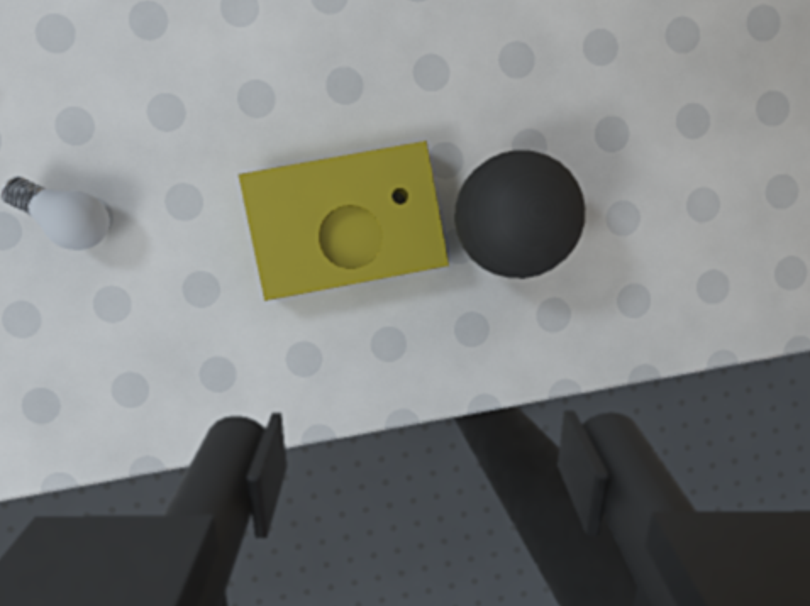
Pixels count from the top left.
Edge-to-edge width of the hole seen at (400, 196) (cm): 0.8
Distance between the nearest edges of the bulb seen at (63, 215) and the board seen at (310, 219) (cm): 6.2
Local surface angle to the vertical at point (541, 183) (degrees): 66
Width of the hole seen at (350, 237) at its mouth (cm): 2.9
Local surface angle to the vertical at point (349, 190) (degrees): 90
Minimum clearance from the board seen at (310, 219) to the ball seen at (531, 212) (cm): 0.6
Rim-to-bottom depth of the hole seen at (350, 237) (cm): 0.6
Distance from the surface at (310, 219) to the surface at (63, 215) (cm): 10.4
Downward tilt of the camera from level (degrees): 83
